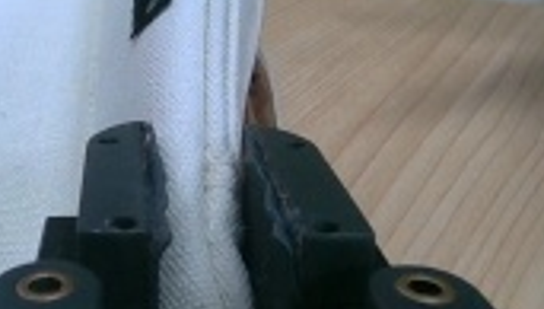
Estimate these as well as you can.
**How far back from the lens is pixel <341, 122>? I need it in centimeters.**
27 centimeters

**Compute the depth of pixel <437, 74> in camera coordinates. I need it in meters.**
0.31 meters

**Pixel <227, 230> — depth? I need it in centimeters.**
11 centimeters

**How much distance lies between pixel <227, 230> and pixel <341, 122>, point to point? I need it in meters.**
0.16 meters

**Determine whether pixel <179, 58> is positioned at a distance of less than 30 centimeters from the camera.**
Yep

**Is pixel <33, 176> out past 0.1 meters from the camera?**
Yep

